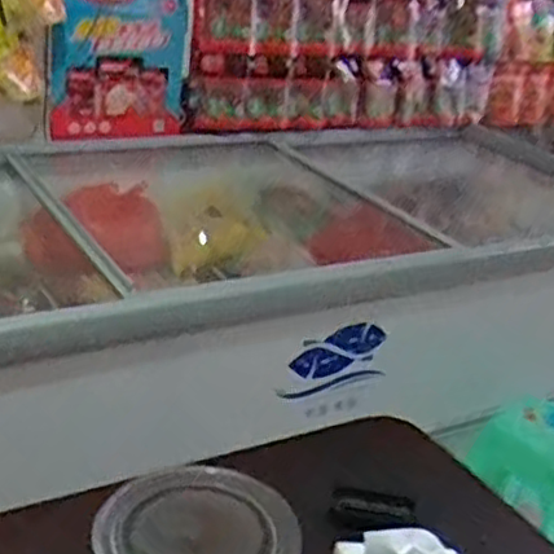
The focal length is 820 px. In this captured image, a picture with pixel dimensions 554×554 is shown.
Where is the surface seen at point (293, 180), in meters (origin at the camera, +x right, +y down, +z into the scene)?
(0.046, -0.278, 2.389)

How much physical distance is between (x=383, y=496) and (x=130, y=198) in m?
1.328

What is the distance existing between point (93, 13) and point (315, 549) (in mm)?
1573

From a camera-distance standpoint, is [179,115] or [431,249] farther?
[179,115]

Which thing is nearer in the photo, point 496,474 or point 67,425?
point 67,425

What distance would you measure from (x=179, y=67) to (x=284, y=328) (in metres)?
0.961

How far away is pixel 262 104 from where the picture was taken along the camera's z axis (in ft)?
7.830

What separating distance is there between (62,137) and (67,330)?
0.860m

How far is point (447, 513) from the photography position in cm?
105.4

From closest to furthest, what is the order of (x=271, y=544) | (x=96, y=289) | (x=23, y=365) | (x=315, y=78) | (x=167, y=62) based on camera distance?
(x=271, y=544) → (x=23, y=365) → (x=96, y=289) → (x=167, y=62) → (x=315, y=78)

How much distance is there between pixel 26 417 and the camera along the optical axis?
1.454 metres

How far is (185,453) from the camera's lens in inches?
62.00

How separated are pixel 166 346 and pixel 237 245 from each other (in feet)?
2.221

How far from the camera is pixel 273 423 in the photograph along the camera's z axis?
1.602 meters

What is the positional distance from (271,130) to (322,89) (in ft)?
0.658

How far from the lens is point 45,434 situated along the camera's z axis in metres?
1.480

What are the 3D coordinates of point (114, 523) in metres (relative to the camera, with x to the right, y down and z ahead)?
(-0.191, 0.290, 0.959)

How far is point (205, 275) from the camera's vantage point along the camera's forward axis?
2.292m

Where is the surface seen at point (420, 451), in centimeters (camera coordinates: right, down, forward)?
(20.3, 24.7, 117.0)

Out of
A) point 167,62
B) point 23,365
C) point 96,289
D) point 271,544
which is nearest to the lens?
point 271,544

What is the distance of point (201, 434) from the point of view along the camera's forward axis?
1575mm

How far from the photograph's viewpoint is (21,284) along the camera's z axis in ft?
6.447

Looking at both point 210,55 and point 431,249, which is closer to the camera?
point 431,249
